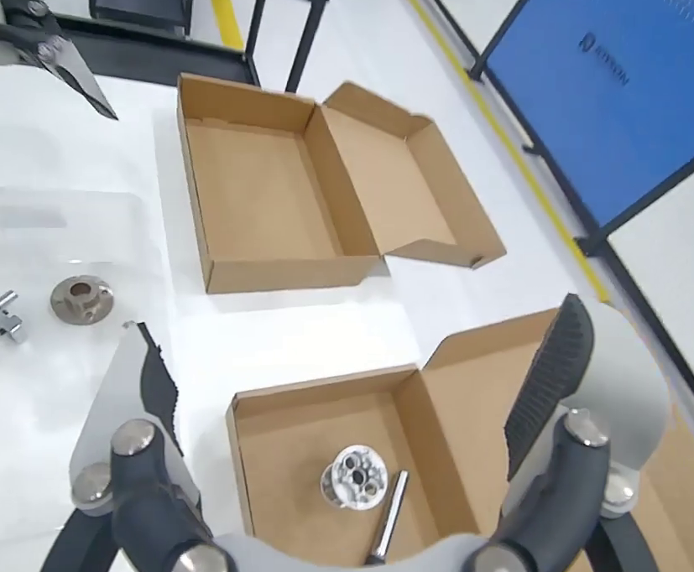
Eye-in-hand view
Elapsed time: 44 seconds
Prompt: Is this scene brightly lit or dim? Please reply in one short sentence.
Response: The scene is brightly lit.

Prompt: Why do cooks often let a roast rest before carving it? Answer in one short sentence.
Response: Resting helps the meat keep its juices when it is cut.

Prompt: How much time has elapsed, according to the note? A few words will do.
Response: 44 seconds

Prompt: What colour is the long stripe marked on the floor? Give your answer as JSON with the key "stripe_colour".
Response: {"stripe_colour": "yellow"}

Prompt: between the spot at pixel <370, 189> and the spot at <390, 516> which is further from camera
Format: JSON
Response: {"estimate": "spot at pixel <370, 189>"}

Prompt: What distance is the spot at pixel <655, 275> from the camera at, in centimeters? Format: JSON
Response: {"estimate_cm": 170.8}

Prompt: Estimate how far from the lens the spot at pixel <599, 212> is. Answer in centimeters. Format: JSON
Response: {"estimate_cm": 198.8}

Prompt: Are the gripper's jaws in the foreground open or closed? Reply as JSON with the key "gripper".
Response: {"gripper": "open"}

